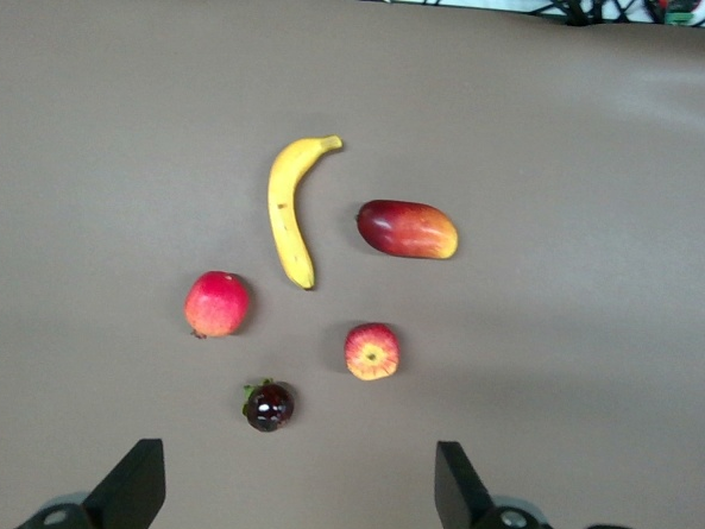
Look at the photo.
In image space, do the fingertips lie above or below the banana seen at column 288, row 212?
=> below
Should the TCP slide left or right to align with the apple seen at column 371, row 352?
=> right
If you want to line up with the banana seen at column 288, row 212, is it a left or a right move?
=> left
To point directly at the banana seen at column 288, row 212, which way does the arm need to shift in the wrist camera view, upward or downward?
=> up
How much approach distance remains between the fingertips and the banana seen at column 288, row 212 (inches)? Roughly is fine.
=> 16 in
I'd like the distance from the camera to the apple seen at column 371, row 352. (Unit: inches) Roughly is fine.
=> 21 in
